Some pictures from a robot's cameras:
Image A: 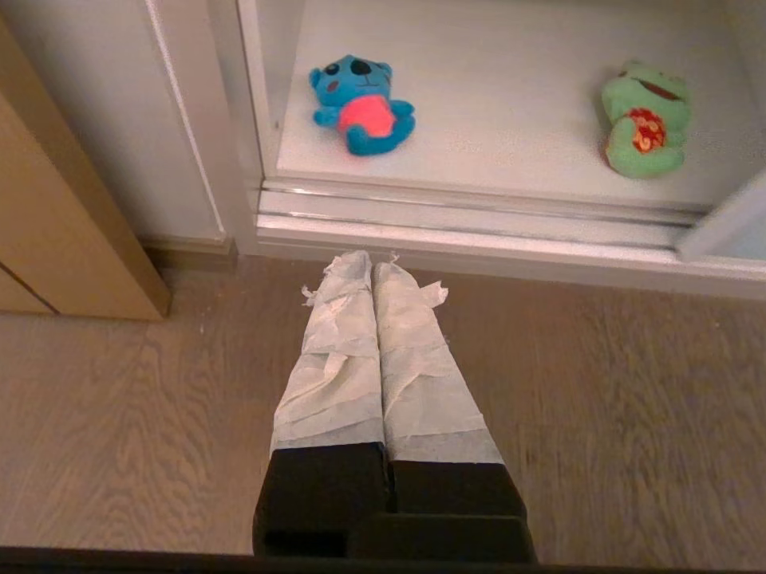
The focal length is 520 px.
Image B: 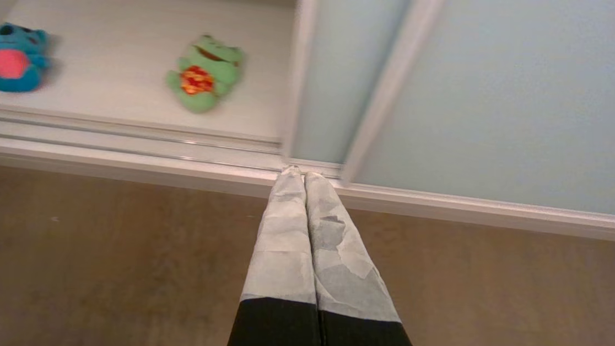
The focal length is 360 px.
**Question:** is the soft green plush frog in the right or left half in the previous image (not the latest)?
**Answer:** right

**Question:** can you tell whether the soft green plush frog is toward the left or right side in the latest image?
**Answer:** left

